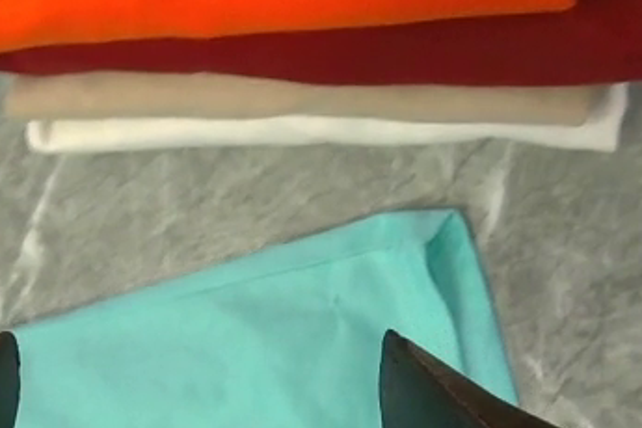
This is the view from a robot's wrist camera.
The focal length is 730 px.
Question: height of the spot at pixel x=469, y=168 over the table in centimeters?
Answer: 0 cm

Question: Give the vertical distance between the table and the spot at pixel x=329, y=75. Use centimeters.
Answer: 7 cm

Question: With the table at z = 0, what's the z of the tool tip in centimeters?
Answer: 18 cm

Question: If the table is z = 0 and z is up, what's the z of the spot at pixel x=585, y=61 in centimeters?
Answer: 7 cm

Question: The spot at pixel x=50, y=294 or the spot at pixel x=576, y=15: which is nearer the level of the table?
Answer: The spot at pixel x=50, y=294

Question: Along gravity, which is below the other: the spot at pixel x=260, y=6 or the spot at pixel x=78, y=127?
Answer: The spot at pixel x=78, y=127

